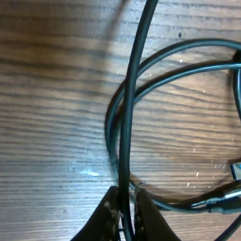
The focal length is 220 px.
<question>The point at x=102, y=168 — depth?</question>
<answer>0.144 metres</answer>
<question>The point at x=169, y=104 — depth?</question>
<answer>0.133 metres</answer>
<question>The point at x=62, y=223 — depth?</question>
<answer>0.158 metres</answer>
